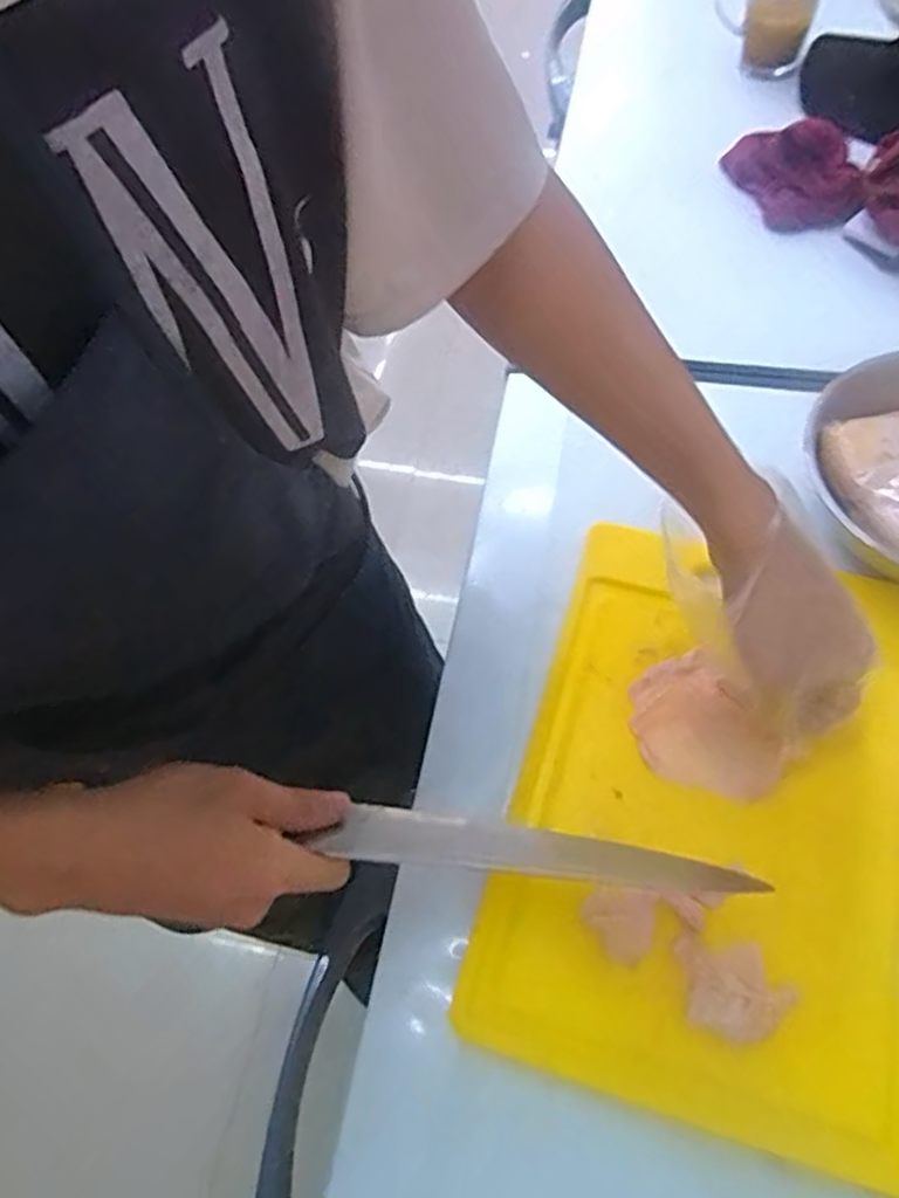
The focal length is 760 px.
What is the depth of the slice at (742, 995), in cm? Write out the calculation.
Endpoints: (686, 994), (795, 994)
Real size ≈ 5.8 cm
Apparent size = 795 - 686 = 109 px
Distance = focal length × real size / apparent size = 760 × 5.8 / 109 = 40.4 cm
